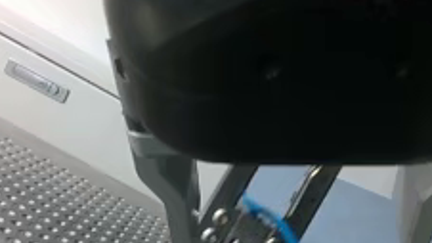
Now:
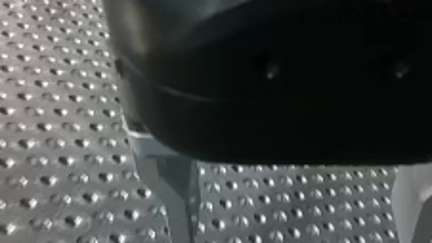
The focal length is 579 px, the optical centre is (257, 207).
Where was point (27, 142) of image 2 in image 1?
out of view
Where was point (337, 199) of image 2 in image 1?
out of view
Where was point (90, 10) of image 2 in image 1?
out of view
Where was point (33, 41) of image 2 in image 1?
out of view
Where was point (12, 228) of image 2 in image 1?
out of view
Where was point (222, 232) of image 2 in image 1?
out of view
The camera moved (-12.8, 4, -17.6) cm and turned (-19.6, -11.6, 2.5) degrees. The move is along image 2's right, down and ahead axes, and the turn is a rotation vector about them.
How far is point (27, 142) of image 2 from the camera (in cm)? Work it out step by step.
Same point in image 1: out of view, so can't triangulate
Depth ≈ 28.2 cm
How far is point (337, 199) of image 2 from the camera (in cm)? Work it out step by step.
Same point in image 1: out of view, so can't triangulate
Depth ≈ 35.9 cm
